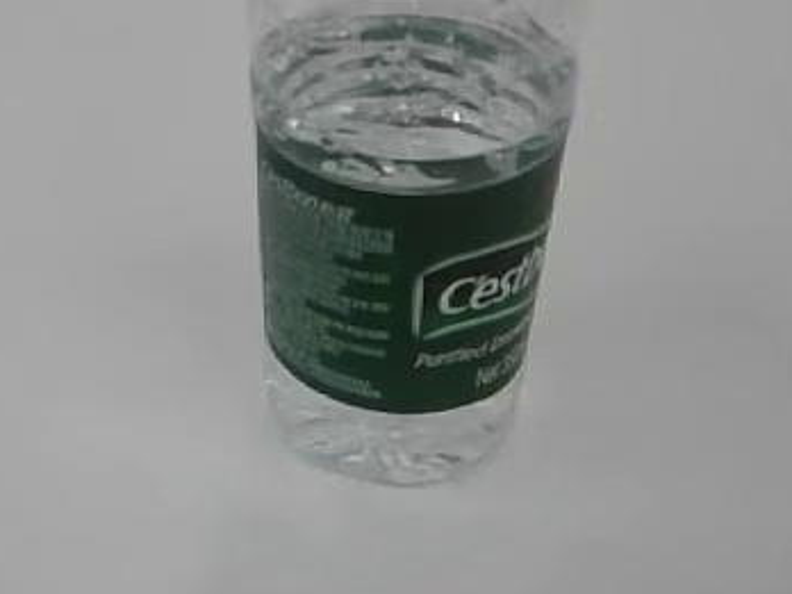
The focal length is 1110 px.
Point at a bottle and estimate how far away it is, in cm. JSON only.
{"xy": [413, 30], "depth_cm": 17.6}
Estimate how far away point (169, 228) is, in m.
0.32
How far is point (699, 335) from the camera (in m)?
0.28
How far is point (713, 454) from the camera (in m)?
0.26
